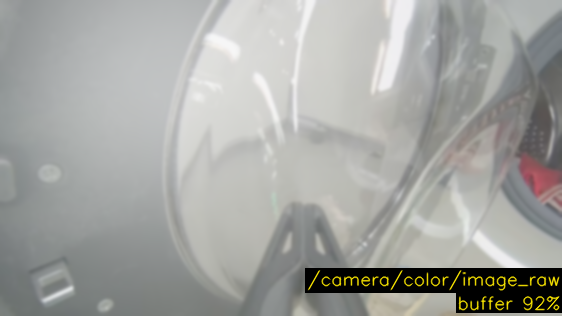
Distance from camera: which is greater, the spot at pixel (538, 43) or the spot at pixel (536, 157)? spot at pixel (536, 157)
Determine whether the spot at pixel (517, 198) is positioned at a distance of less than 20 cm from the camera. No.
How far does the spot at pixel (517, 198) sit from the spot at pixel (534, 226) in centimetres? 4.8
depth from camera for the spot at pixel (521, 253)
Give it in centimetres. 42.2
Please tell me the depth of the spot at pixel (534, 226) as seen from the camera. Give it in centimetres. 40.2
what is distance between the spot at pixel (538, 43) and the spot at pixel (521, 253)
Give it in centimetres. 28.4
